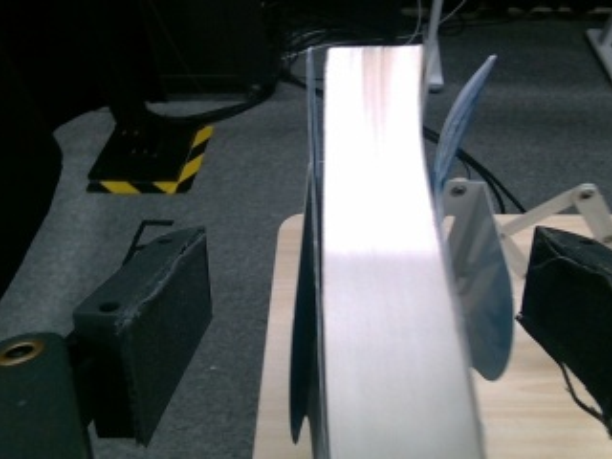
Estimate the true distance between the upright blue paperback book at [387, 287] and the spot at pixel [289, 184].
approx. 125.0 cm
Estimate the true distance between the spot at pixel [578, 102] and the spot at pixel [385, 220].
approx. 178.1 cm
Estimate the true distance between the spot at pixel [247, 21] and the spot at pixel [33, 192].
approx. 84.9 cm
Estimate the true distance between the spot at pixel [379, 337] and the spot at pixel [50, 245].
approx. 137.4 cm
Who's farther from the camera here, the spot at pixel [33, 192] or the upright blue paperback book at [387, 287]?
the spot at pixel [33, 192]
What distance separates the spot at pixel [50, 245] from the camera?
approx. 124.3 cm
